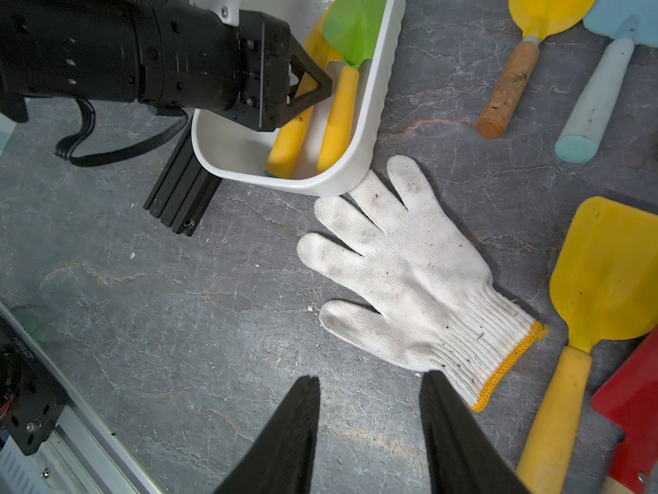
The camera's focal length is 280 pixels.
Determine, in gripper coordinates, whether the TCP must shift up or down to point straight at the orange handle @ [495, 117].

Up

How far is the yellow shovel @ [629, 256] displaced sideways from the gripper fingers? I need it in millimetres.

Right: 188 mm

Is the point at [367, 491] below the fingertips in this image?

Yes

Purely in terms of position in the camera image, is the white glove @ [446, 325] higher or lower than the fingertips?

Higher

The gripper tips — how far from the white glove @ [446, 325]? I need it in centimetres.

14.0 cm

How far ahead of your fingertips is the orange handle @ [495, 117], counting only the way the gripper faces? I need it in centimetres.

17.2 cm

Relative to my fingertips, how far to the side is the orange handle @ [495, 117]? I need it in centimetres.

Right: 9.7 cm

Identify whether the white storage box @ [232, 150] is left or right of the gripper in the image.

Left

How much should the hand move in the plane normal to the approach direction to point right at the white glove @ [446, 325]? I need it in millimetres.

Right: 60 mm / down: 68 mm

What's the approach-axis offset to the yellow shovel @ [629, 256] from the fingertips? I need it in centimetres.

11.4 cm

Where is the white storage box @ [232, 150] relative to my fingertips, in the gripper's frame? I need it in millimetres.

Left: 143 mm / up: 38 mm / forward: 226 mm

